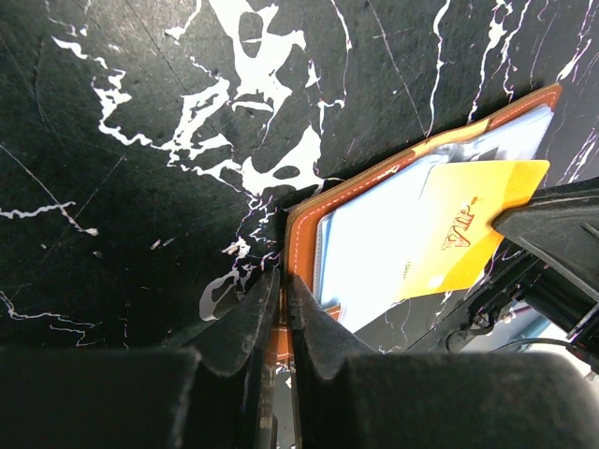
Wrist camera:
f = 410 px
If I'm looking through this camera, how far away is the spot at pixel (524, 208)? A rough figure will do.
about 183 millimetres
Would you say the spot at pixel (142, 292) is behind the spot at pixel (562, 250), depth-wise, from the camera's view? Write 1 for yes and 0 for no.
0
please estimate depth for the spot at pixel (531, 168)
A rough figure will do.
about 173 millimetres
dist the spot at pixel (60, 60) to the spot at pixel (142, 292)? A rough figure will do.
about 66 millimetres
From the camera's point of view, is the spot at pixel (194, 269) or the spot at pixel (452, 299) farther away?
the spot at pixel (452, 299)
Calculate the distance from the spot at pixel (194, 269) to the spot at pixel (562, 250). A rough figure will do.
about 171 millimetres
Would the spot at pixel (60, 60) be more than 100 millimetres from the camera in this shot? Write 1 for yes and 0 for no.
0
